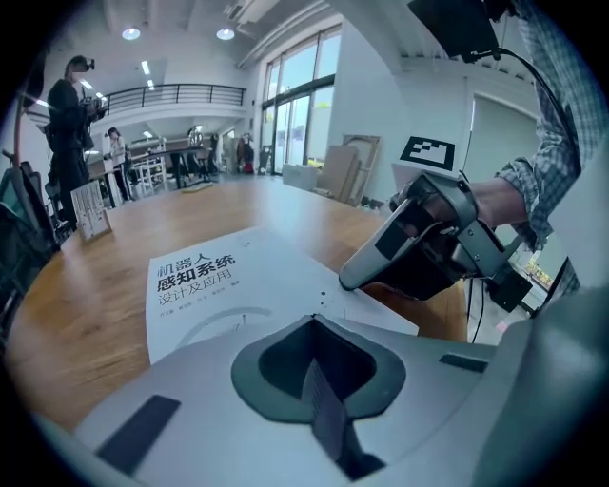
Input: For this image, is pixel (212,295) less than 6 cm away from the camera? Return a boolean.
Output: false
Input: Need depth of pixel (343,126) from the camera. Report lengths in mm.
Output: Maybe 2267 mm.
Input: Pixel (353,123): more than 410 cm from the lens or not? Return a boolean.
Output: false
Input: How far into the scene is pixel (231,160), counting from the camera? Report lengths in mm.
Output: Depth: 4483 mm.
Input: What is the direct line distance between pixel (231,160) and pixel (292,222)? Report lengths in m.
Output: approx 5.857 m
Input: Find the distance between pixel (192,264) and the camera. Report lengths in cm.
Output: I'd estimate 14.7 cm.
